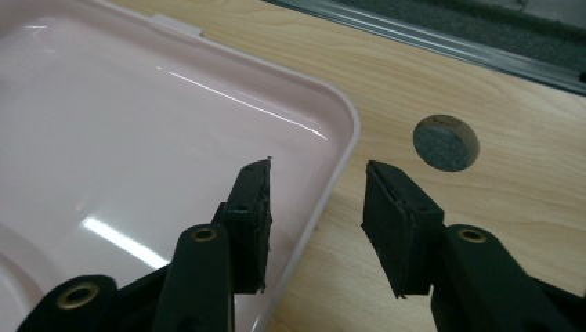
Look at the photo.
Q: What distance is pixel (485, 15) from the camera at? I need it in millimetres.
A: Depth: 1063 mm.
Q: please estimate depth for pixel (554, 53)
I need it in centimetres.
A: Approximately 98.3 cm.
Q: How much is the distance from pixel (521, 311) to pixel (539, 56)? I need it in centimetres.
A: About 127.6 cm.
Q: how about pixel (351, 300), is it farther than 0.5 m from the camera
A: no
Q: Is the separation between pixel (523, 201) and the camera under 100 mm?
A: no
